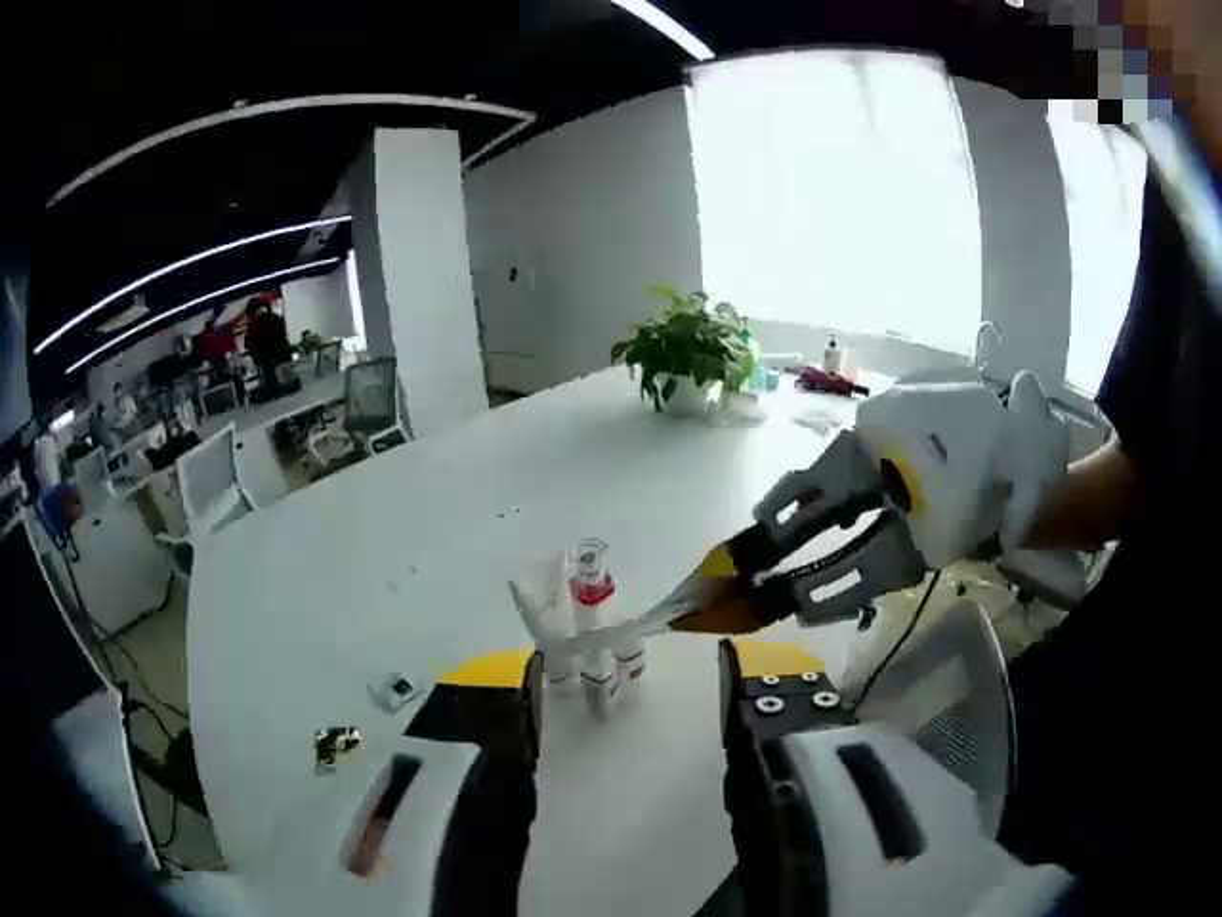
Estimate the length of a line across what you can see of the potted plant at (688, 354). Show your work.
Real span ≈ 33.1 cm
Edges: (642, 323), (739, 389)
Span in pixels = √((739 − 642)² + (389 − 323)²) = 117 px
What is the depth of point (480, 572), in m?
0.574
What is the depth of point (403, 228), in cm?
220.0
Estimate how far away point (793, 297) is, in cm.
214.3
